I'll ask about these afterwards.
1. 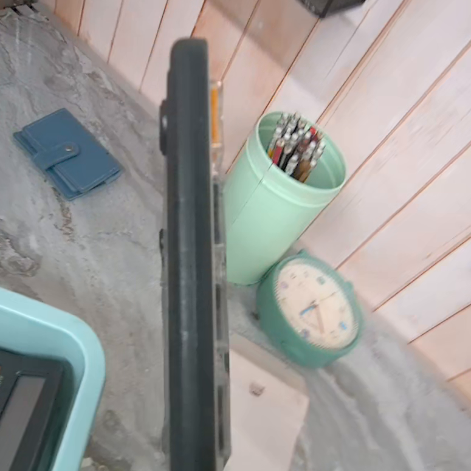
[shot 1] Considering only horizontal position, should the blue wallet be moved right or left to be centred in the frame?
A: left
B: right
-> B
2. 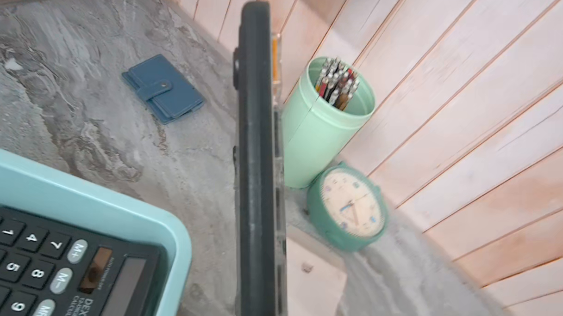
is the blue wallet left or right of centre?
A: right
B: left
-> B
